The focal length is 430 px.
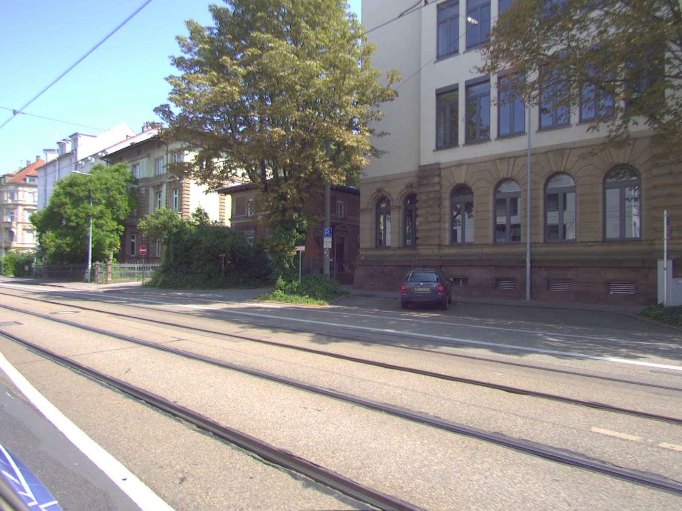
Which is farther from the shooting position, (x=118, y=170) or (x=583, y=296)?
(x=118, y=170)

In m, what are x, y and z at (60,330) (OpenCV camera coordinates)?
(-5.90, 1.53, 9.12)

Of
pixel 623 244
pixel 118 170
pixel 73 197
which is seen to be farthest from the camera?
pixel 118 170

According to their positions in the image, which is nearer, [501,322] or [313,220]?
[501,322]

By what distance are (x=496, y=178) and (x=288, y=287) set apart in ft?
35.0

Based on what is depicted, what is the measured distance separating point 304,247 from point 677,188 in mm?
14504

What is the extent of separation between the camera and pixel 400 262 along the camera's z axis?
2319 cm

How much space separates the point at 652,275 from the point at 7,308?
22.0 m

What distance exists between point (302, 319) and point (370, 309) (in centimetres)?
435

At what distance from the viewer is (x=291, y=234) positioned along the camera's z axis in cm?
1939

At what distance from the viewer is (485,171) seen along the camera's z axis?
64.5 ft

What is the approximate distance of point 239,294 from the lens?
72.4 feet

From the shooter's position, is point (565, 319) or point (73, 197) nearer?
point (565, 319)

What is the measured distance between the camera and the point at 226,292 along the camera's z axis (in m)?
23.3

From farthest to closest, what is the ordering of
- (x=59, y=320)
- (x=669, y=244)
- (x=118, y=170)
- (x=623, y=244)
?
(x=118, y=170) > (x=623, y=244) > (x=669, y=244) > (x=59, y=320)

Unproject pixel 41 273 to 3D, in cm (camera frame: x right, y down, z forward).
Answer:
(-3171, 188, 4598)

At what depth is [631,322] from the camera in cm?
1105

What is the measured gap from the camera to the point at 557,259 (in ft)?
56.8

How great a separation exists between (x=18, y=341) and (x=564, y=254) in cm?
1781

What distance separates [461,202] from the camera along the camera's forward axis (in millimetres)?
20790

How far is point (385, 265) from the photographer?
24.0 metres

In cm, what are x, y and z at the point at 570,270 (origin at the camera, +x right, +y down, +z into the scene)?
(937, 60, 1705)

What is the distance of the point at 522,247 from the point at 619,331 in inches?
346
